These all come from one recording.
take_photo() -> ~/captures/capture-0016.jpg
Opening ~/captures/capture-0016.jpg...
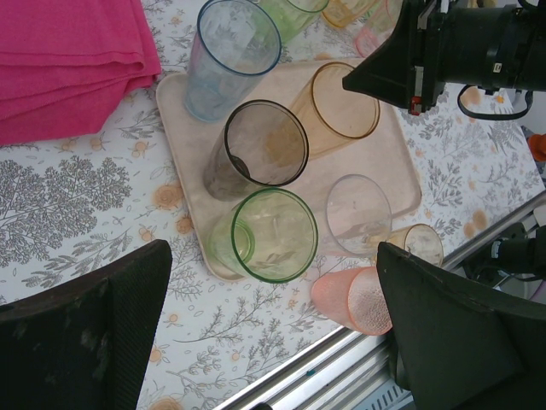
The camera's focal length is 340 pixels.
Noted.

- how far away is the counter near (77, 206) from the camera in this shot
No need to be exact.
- 36 centimetres
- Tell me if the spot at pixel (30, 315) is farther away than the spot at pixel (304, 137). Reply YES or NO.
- NO
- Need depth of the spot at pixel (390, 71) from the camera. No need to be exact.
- 31 centimetres
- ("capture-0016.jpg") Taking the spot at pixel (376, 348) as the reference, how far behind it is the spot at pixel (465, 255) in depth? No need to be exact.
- 10 centimetres
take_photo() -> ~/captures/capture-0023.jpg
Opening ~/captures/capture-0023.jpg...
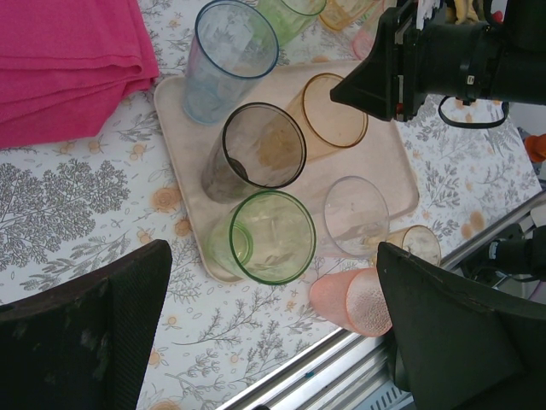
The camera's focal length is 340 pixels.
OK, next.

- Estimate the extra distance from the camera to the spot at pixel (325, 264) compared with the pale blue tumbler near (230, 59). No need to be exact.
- 11 centimetres
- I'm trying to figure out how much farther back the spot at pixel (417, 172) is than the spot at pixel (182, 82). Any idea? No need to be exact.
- 16 centimetres
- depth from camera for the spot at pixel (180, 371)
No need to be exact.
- 37 centimetres
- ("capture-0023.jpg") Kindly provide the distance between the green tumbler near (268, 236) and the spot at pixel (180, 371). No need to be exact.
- 18 centimetres
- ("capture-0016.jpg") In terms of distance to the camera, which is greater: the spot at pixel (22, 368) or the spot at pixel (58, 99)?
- the spot at pixel (58, 99)
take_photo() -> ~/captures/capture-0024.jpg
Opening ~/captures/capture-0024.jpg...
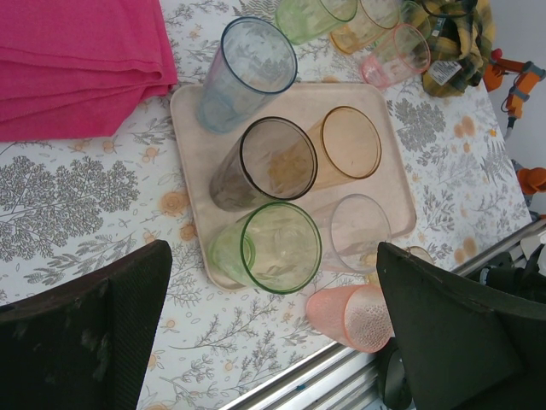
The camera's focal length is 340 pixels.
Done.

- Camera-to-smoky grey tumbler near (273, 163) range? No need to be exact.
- 40 centimetres
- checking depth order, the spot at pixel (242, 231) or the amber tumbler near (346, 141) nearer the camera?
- the spot at pixel (242, 231)
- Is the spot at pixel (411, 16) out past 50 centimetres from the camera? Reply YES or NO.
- YES
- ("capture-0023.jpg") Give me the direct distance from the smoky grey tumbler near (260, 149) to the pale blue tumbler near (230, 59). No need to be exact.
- 10 centimetres
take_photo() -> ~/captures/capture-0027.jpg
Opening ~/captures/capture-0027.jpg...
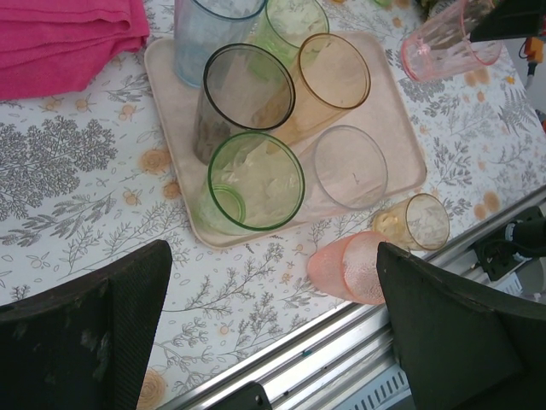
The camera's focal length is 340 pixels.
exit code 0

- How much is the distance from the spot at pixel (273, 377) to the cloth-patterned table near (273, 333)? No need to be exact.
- 5 centimetres
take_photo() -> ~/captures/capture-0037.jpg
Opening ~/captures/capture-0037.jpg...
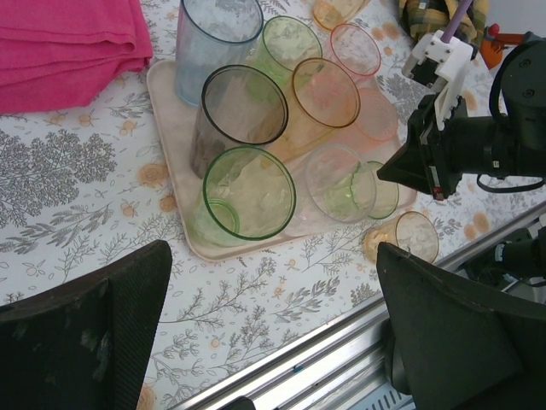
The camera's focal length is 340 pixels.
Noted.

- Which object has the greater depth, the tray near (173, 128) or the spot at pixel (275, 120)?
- the tray near (173, 128)
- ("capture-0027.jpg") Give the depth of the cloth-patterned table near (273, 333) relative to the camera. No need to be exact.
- 40 centimetres
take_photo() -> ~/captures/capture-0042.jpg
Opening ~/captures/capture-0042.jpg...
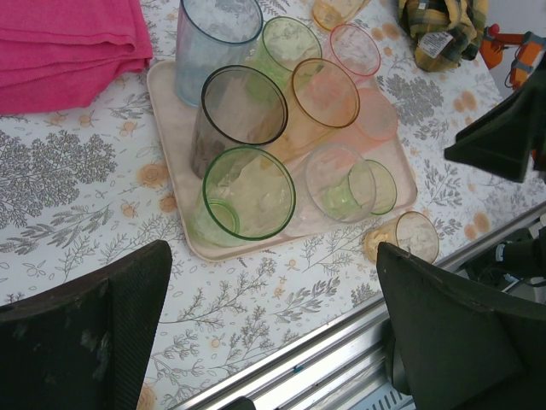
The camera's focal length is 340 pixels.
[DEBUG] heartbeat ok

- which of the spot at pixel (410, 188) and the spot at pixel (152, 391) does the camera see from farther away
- the spot at pixel (410, 188)
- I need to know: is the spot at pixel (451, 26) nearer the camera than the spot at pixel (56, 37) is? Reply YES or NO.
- NO
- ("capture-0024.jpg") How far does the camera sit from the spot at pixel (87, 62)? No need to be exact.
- 36 centimetres
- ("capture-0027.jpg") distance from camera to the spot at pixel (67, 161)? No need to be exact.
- 35 centimetres
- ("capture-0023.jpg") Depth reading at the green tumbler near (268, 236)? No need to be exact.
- 39 centimetres
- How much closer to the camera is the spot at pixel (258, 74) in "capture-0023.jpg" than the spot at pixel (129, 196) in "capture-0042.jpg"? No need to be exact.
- 5 centimetres
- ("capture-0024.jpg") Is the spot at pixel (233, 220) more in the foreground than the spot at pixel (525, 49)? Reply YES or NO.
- YES
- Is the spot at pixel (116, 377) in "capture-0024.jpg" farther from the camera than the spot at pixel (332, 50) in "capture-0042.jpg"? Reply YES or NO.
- NO
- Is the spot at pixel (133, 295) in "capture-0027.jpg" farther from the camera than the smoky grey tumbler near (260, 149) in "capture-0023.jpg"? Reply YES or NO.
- NO
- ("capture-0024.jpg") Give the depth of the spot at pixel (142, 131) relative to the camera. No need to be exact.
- 40 centimetres
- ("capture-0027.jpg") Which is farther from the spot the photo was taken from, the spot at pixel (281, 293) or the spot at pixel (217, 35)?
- the spot at pixel (281, 293)
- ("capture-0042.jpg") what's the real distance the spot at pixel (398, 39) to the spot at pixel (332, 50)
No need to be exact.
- 24 centimetres
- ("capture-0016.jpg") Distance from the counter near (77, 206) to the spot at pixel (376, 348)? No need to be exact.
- 44 centimetres
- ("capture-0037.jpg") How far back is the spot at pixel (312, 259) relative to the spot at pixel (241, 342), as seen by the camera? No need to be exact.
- 6 centimetres
